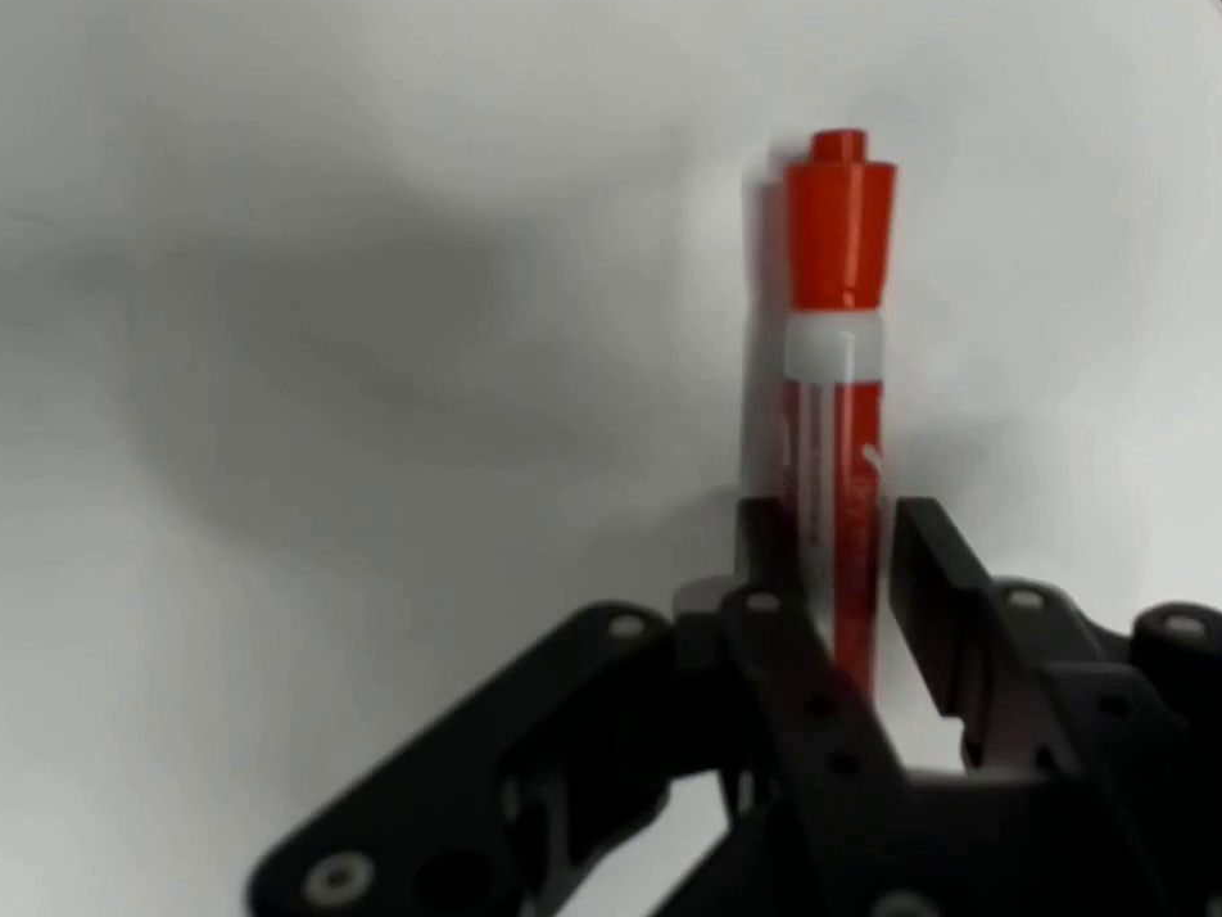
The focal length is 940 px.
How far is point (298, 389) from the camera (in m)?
0.154
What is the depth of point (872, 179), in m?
0.148
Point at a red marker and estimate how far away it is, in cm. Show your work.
Position in the image: (840, 186)
Endpoints: (821, 611), (842, 130)
Span in the image = sqrt((842 - 821)^2 + (611 - 130)^2) = 481 px
Real span ≈ 7.9 cm
Distance = focal length * real span / span in the image = 940 * 7.9 / 481 = 15.4 cm
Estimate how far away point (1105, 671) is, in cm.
10.4
